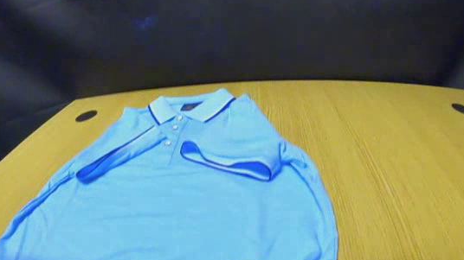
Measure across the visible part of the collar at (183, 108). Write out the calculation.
True size ~ 14.7 cm
Endpoints: (151, 113), (230, 102)
Size in the image = sqrt((230 - 151)**2 + (113 - 102)**2) = 80 px
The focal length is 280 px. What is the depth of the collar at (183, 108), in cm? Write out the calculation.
Distance from the camera = focal length * true size / size in the image = 280 * 14.7 / 80 = 51.5 cm
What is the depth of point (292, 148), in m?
0.340
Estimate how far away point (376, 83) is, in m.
0.549
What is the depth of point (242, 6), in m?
0.495
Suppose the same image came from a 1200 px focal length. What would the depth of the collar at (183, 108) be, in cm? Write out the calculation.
Distance from the camera = focal length * true size / size in the image = 1200 * 14.7 / 80 = 220.5 cm
